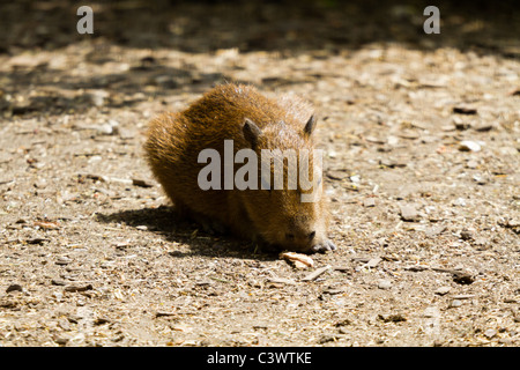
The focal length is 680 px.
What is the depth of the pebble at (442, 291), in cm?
491.0
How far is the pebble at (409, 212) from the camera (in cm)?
628.9
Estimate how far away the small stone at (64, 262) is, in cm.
527.7
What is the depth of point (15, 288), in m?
4.781
